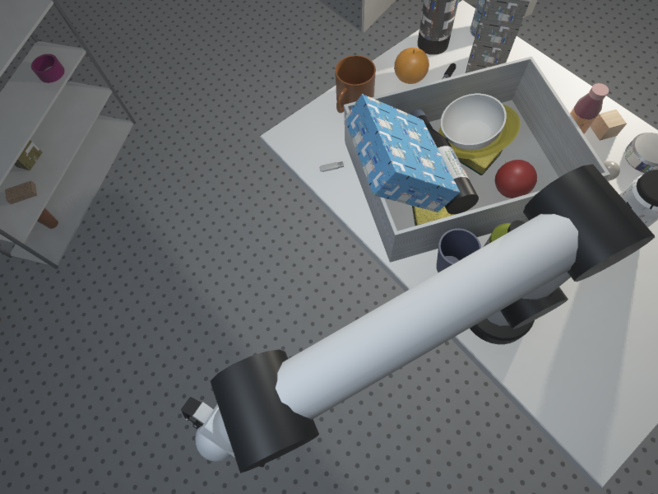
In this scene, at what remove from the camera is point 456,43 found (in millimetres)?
1113

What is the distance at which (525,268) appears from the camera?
48.1 centimetres

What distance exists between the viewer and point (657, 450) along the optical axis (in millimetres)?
1459

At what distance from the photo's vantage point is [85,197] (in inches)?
77.17

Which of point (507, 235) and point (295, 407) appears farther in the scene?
point (507, 235)

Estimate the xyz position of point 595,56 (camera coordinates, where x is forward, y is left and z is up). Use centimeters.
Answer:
(216.9, -127.2, 91.0)

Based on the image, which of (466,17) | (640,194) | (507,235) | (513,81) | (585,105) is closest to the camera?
(507,235)

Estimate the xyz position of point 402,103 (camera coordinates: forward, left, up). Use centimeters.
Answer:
(93.1, -15.1, 29.5)

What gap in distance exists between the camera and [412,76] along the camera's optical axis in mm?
1019

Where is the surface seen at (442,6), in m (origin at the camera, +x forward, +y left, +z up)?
(0.983, -0.245, 0.520)

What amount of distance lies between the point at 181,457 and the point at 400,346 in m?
1.330

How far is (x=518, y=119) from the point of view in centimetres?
89.2

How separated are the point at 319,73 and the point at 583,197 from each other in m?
1.922

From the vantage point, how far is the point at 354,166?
974 millimetres

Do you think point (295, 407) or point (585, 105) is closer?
point (295, 407)

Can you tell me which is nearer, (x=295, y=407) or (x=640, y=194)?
(x=295, y=407)

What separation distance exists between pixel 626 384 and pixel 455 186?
0.440 meters

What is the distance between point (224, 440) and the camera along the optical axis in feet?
1.798

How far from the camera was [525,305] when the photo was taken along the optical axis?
654mm

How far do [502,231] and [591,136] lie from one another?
408mm

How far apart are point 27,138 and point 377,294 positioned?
1358 mm

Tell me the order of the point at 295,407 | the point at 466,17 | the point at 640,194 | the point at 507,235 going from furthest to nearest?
the point at 466,17
the point at 640,194
the point at 507,235
the point at 295,407

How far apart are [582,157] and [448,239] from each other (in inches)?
11.89
